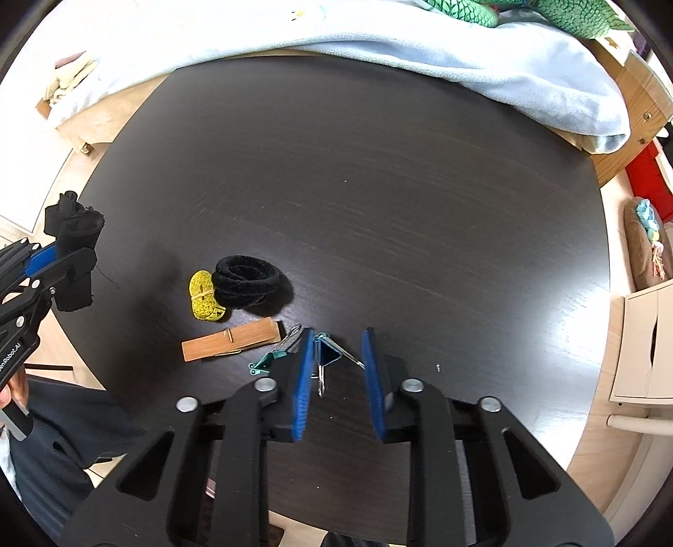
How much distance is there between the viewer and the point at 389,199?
0.160 meters

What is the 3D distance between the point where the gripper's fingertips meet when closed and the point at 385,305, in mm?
35

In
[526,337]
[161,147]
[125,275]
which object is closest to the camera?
[526,337]

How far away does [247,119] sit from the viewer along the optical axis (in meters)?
0.193

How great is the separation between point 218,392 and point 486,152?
25.9 cm

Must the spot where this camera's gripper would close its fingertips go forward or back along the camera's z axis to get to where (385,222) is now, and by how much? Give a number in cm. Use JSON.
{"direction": "forward", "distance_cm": 2.7}

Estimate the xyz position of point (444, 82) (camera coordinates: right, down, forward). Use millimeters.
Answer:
(111, -195, 194)

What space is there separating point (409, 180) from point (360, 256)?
65mm

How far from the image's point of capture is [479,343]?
13.2 centimetres

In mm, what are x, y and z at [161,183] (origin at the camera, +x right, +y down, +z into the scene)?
(-156, -80, 183)

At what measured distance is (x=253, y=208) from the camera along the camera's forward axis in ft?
0.543

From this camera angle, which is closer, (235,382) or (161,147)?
(235,382)

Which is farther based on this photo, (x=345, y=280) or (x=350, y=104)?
(x=350, y=104)

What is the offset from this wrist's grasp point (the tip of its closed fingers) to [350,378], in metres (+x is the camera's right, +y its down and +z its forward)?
(0.007, 0.021, 0.004)

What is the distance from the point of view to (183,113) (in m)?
0.210

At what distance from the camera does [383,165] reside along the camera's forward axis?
168 mm

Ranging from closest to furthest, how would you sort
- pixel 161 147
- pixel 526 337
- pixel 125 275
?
pixel 526 337 < pixel 125 275 < pixel 161 147

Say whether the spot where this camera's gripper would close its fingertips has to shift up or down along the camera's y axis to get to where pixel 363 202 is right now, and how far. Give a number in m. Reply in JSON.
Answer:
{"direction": "up", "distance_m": 0.081}

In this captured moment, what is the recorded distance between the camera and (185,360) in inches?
5.06

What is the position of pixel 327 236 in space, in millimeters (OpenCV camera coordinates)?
(-5, -22, 156)

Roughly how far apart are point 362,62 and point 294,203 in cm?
19.5

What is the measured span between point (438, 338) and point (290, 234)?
0.355 feet

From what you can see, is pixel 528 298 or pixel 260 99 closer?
pixel 528 298

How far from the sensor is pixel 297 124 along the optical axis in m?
0.185

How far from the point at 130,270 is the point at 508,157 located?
326mm

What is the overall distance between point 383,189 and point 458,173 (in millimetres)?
60

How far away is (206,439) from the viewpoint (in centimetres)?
6.0
